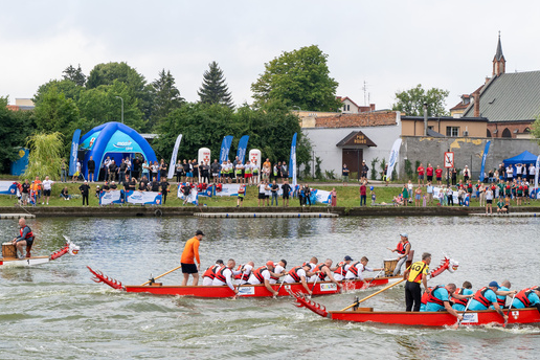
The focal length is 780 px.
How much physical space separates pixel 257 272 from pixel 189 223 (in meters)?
21.0

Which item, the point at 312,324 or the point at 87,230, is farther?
the point at 87,230

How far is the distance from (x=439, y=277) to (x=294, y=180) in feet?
80.5

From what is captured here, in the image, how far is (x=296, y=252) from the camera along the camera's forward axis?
3199 cm

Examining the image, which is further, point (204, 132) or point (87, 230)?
point (204, 132)

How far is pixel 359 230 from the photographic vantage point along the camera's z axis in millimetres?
40806

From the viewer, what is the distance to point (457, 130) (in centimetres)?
7501

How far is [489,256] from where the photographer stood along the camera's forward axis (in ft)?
105

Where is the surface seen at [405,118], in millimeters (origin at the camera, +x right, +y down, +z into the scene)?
(11786, -5346, 68044)

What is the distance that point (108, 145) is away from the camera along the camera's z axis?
5413cm

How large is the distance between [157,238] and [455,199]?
25.2 m

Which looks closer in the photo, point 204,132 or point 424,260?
point 424,260

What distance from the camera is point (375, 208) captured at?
50435 mm

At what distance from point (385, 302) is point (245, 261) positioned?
24.8 feet

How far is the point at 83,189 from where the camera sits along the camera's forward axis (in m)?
46.1

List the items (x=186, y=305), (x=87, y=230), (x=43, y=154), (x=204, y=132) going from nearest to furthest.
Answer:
(x=186, y=305), (x=87, y=230), (x=43, y=154), (x=204, y=132)

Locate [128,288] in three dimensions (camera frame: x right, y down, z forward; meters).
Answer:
(-4.04, 3.08, 22.15)

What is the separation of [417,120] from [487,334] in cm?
5123

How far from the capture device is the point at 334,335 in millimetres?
18610

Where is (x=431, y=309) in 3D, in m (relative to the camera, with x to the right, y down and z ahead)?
(3.92, 3.13, 19.22)

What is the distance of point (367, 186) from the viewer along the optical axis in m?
53.8

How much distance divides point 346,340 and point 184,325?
155 inches

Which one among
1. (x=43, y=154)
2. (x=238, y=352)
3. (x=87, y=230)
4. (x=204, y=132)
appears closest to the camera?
(x=238, y=352)
